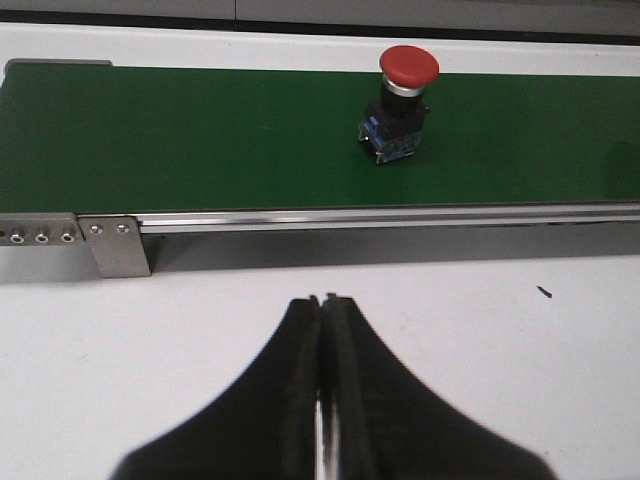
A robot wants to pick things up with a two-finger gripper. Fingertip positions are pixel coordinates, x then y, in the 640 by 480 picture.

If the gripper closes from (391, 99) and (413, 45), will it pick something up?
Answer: No

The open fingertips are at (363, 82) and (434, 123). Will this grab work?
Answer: Yes

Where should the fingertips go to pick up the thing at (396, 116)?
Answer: [[356, 89], [442, 111]]

